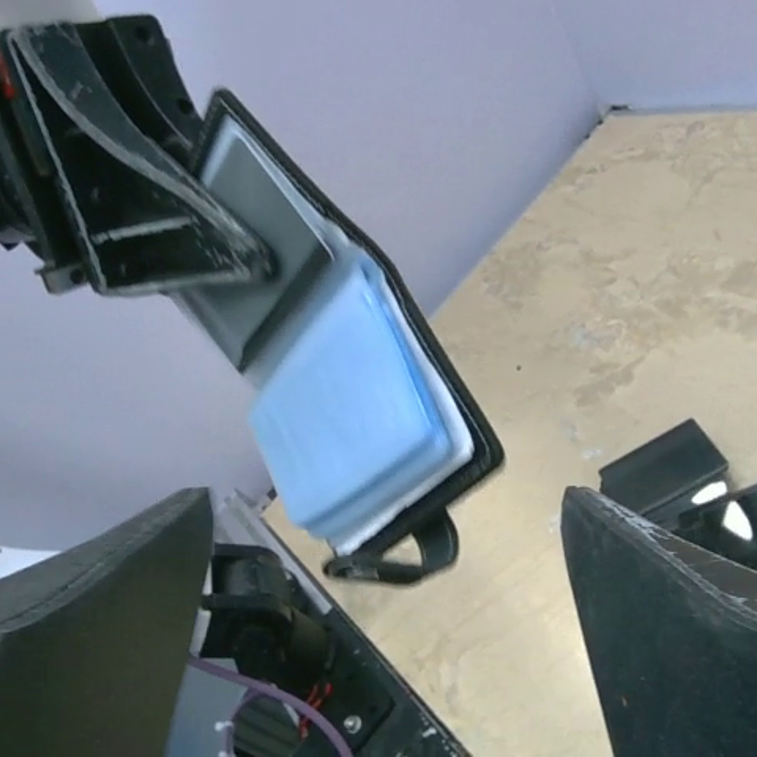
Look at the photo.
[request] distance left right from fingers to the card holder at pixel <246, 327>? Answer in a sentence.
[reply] Taken left-right from the claw, the card holder at pixel <246, 327> is located 5 centimeters left.
